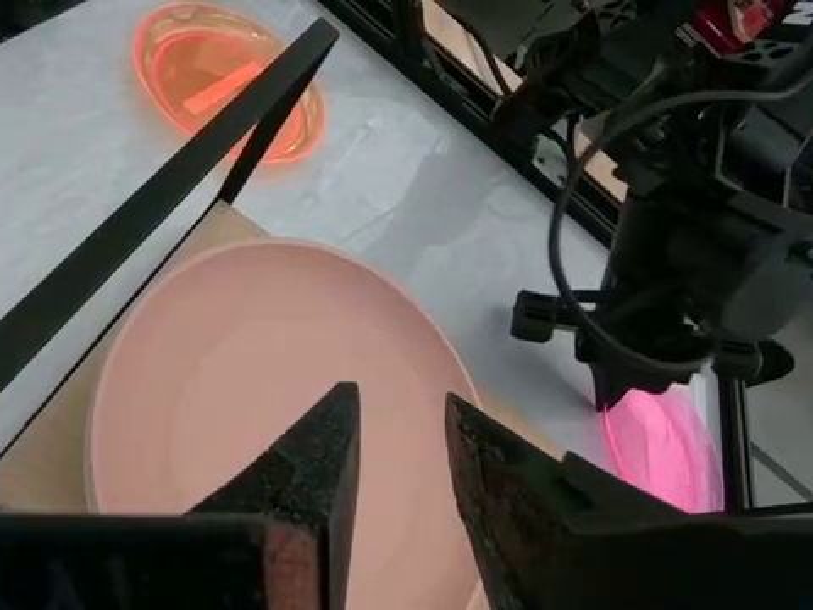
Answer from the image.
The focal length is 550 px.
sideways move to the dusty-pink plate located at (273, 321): left 4.3 cm
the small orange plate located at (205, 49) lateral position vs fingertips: left 11.7 cm
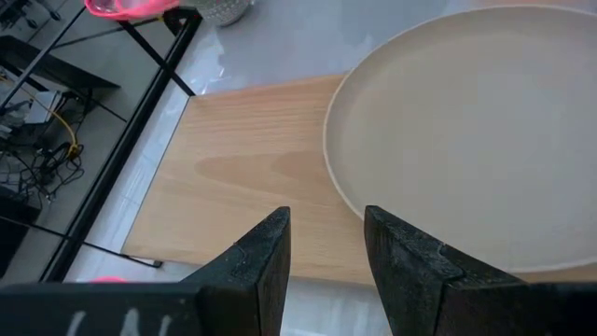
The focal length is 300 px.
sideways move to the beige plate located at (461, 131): right 10.6 cm
